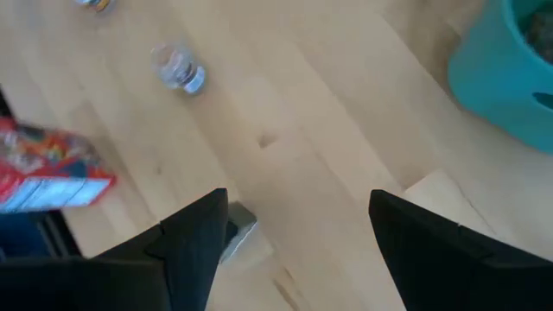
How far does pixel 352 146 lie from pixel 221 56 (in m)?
0.177

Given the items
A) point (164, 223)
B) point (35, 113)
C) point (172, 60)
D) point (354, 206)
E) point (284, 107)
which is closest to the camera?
point (164, 223)

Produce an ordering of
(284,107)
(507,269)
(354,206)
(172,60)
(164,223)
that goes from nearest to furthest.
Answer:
(507,269), (164,223), (172,60), (354,206), (284,107)

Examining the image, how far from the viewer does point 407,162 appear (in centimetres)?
28.2

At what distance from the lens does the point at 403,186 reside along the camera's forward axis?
0.917 feet

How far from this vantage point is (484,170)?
0.272 meters

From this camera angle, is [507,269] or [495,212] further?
[495,212]

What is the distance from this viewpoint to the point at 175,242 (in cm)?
6.5

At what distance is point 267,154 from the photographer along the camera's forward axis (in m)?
0.300

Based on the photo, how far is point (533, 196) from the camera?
0.868 feet

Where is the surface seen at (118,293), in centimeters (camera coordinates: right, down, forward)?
(-2.5, 2.2, 4.4)

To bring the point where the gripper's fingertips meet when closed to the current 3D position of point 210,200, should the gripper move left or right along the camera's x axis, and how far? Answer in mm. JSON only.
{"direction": "left", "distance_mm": 32}

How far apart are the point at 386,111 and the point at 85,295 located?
0.296 meters

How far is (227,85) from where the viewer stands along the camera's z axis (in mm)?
314

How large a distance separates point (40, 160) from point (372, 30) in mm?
343

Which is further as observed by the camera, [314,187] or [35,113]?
[35,113]

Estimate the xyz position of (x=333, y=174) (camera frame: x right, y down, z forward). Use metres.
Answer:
(0.061, 0.021, 0.289)

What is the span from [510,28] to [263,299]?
0.295 meters

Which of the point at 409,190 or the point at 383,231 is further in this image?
the point at 409,190

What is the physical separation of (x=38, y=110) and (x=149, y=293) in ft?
1.314

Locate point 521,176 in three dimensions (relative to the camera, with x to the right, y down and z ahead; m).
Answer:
(0.238, 0.022, 0.268)

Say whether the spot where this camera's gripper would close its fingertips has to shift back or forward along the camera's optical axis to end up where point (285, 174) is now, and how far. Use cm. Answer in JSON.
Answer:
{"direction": "forward", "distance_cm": 18.6}

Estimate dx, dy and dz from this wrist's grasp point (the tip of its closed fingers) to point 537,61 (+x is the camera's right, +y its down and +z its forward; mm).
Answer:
(144, -73, 54)

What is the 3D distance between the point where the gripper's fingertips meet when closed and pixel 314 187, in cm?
18.4

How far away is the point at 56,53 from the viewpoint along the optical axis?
346mm

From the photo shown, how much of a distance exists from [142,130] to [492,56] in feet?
1.092

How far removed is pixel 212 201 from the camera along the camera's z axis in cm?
9.1
